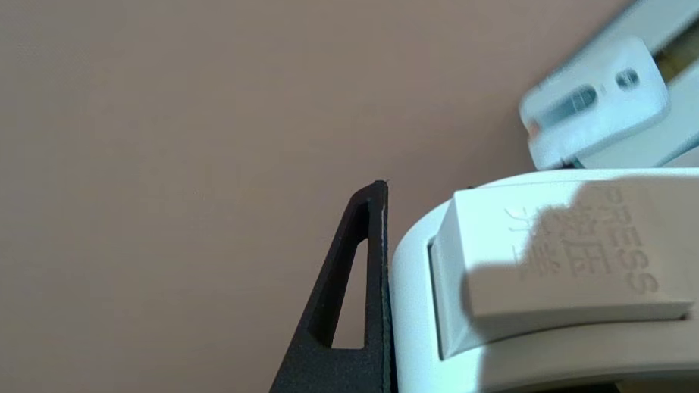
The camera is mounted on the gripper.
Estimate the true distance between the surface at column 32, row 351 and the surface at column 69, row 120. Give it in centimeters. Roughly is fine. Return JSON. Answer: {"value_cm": 23}
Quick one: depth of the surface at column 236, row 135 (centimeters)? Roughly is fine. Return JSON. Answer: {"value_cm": 32}
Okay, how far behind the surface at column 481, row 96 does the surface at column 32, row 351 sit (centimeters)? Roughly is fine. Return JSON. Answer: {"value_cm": 6}
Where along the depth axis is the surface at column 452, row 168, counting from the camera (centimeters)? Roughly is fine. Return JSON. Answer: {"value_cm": 39}
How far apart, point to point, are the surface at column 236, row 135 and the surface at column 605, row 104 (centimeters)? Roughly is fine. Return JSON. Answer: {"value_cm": 23}
